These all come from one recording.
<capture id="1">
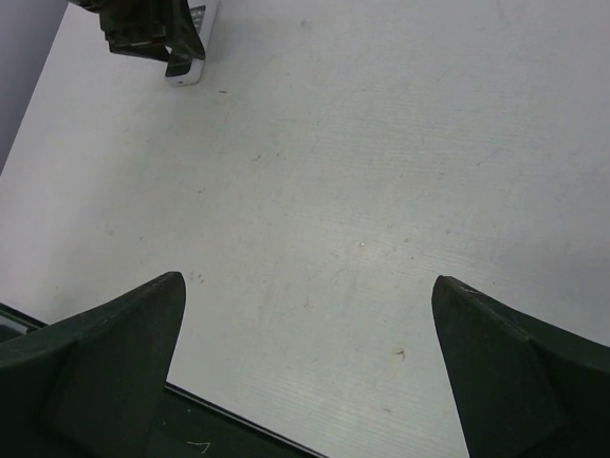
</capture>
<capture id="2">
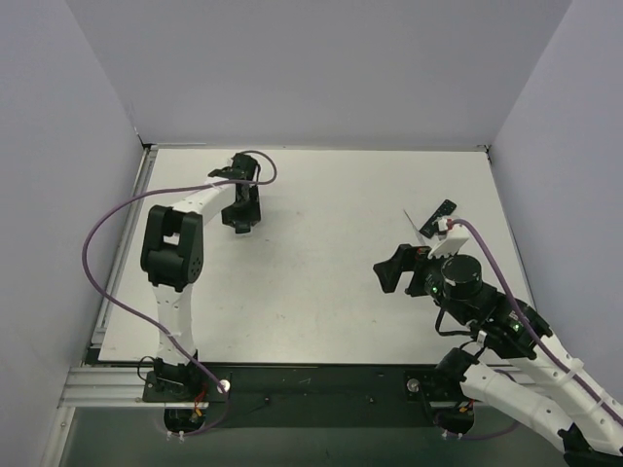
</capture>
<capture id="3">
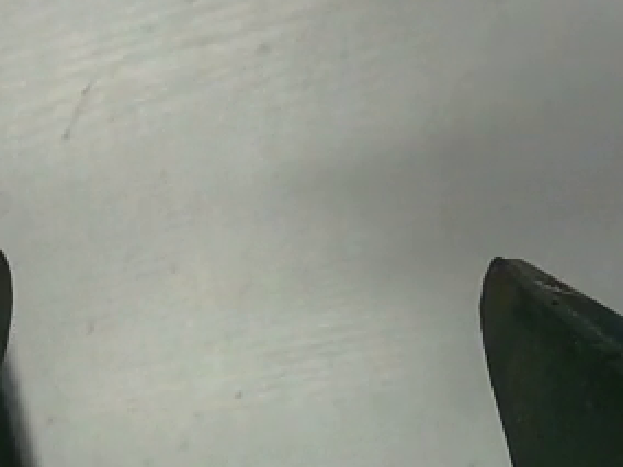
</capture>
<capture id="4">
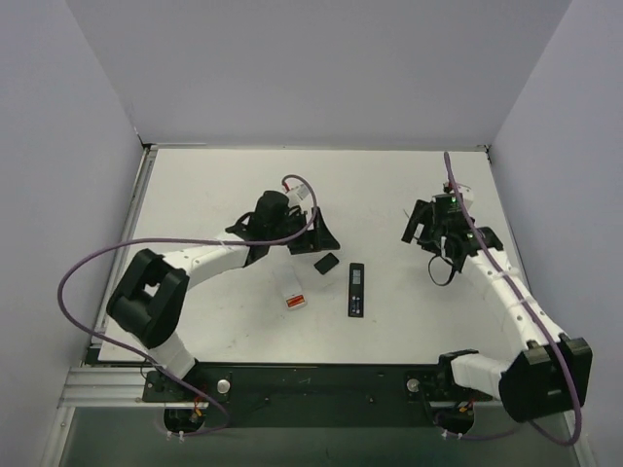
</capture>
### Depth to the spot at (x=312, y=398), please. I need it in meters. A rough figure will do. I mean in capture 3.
0.30 m, roughly.

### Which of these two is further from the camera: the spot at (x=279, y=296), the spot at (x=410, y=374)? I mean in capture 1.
The spot at (x=279, y=296), by depth.

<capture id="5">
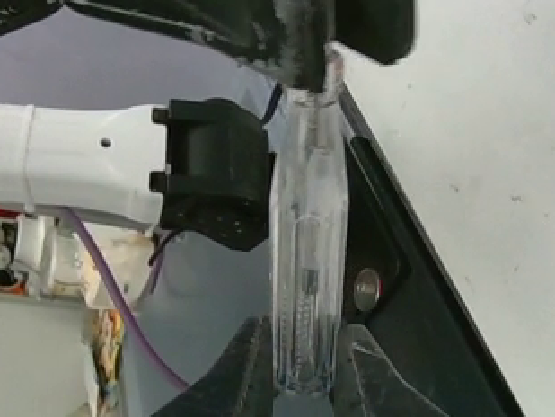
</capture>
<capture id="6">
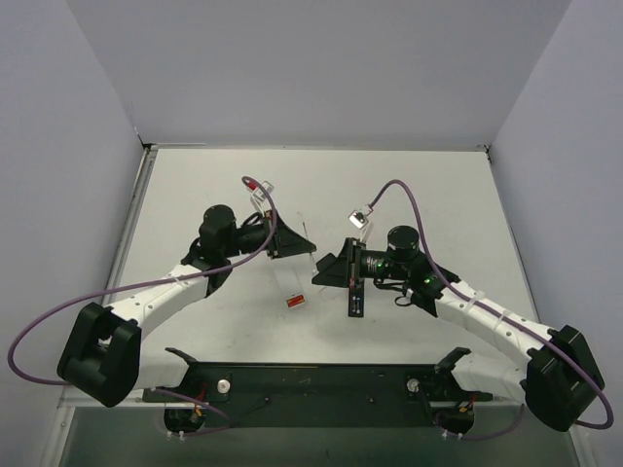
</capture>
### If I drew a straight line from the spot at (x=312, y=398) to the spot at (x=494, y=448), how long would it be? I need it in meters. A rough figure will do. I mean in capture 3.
Best guess: 0.06 m.

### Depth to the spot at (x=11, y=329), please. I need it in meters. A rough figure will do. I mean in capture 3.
About 0.31 m from the camera.

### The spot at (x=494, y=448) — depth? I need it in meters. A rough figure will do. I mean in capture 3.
I'd estimate 0.30 m.

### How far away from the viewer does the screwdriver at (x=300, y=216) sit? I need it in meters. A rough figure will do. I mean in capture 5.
The screwdriver at (x=300, y=216) sits about 0.13 m away.

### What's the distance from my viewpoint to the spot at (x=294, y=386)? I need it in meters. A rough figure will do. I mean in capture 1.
About 0.39 m.

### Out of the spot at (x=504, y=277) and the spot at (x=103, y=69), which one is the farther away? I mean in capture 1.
the spot at (x=103, y=69)

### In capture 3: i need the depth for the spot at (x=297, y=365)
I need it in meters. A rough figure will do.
0.30 m or so.

